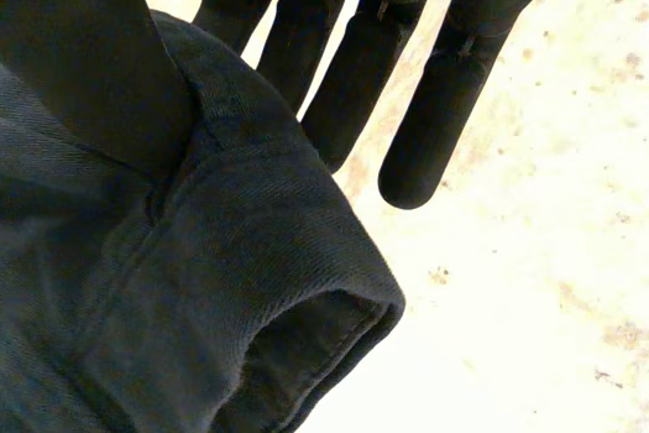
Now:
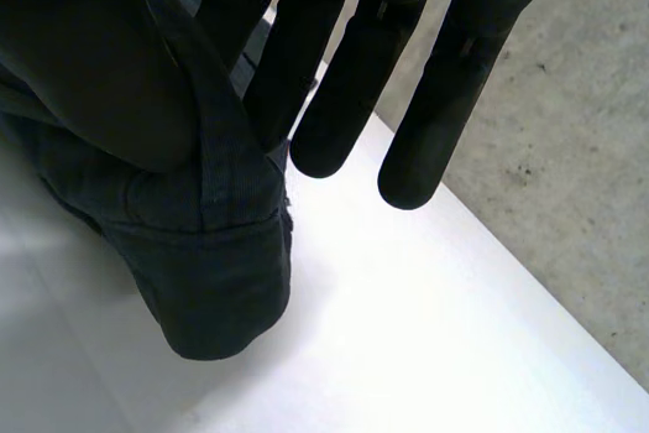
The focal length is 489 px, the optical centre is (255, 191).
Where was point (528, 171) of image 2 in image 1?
[446, 272]
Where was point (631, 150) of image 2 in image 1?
[522, 251]
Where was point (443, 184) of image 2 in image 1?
hidden
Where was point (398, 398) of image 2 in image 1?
out of view
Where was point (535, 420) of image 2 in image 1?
out of view
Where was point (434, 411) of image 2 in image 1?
out of view
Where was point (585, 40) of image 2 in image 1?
[473, 161]
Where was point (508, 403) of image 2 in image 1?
out of view
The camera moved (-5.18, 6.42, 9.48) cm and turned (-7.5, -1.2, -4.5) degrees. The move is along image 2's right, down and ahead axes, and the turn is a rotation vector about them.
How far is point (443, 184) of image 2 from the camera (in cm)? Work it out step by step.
In image 1: hidden, so can't triangulate
Depth ≈ 58.5 cm
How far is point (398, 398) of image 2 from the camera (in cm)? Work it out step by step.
In image 1: out of view, so can't triangulate
Depth ≈ 28.2 cm
